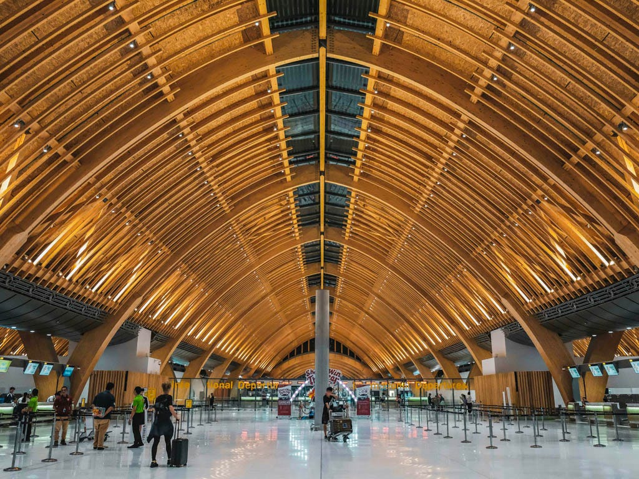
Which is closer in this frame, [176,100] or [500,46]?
[500,46]

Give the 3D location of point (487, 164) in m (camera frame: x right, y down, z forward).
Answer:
(6.83, -3.05, 21.36)

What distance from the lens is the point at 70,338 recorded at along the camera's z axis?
99.1 feet

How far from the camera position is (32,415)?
14.7 metres

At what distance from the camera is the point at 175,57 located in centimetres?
1563

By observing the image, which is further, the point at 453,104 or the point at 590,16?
the point at 453,104

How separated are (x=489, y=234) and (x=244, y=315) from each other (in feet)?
91.2

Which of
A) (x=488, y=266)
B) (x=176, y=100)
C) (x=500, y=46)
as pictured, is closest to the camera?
(x=500, y=46)

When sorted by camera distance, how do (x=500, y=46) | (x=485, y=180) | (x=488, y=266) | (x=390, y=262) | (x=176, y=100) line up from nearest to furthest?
(x=500, y=46)
(x=176, y=100)
(x=485, y=180)
(x=488, y=266)
(x=390, y=262)

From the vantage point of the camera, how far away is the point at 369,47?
725 inches

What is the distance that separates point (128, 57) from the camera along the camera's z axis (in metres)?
14.9

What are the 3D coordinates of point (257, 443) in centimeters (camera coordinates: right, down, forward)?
(-200, 656, 1694)

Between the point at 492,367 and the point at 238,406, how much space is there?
2457 cm

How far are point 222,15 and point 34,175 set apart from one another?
8026mm

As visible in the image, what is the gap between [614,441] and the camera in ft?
55.9

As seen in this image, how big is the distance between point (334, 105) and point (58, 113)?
11.4m

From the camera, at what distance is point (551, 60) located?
14945mm

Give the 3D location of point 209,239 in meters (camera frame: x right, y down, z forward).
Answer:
(-6.20, 0.02, 29.59)

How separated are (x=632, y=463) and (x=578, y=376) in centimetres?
1597

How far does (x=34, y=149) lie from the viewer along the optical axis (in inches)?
628

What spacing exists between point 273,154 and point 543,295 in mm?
14779

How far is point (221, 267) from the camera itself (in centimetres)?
3447

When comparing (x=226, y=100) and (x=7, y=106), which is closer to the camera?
(x=7, y=106)
